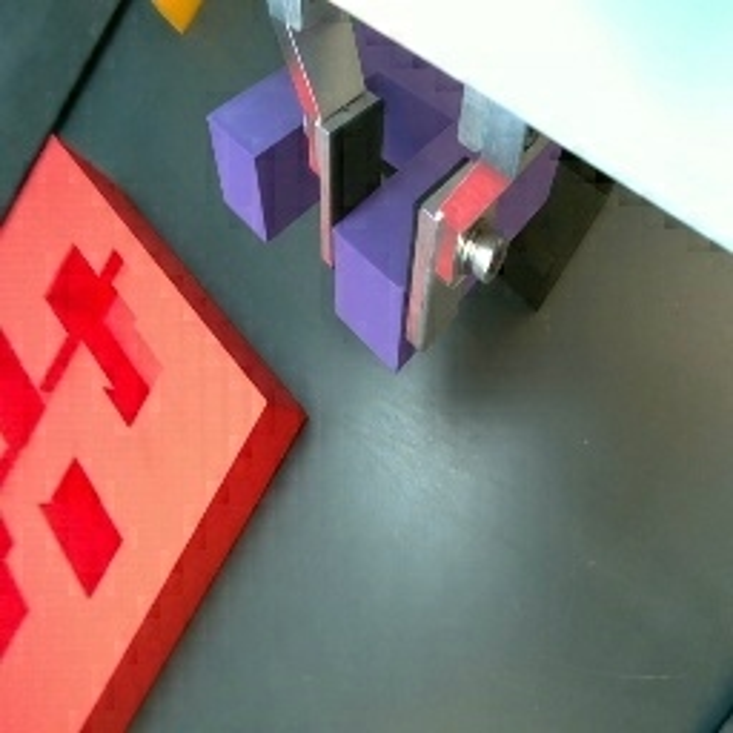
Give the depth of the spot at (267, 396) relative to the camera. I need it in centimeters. 23.7
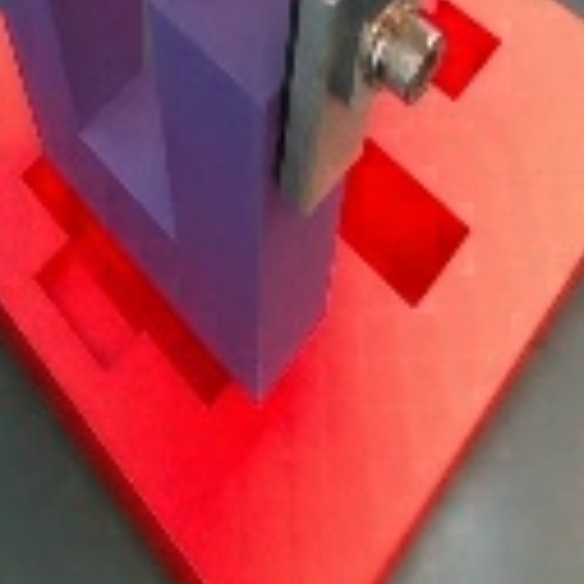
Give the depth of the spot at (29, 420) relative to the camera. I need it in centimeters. 28.2
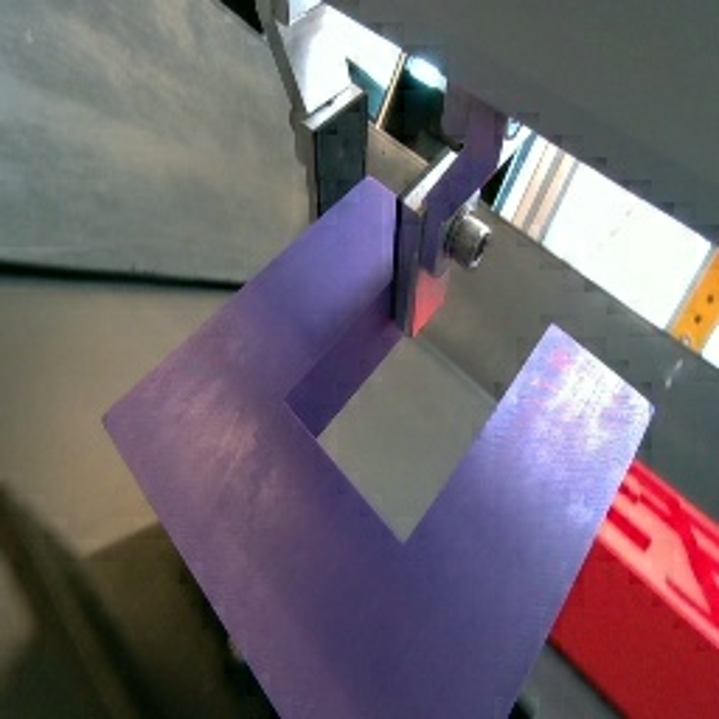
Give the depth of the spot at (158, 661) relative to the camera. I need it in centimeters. 12.2
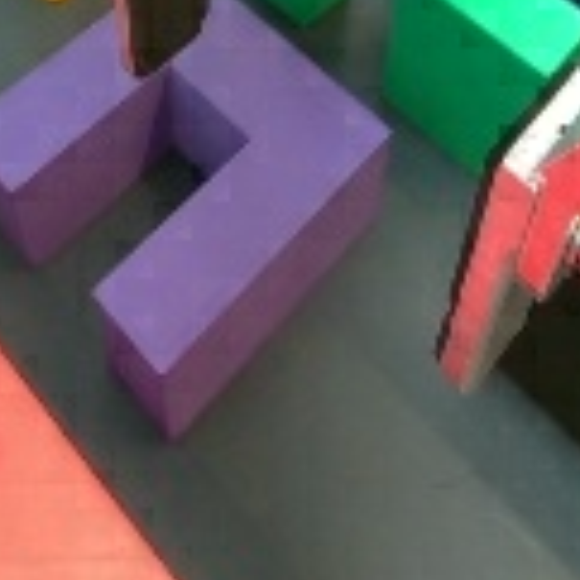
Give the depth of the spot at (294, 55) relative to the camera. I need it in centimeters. 26.1
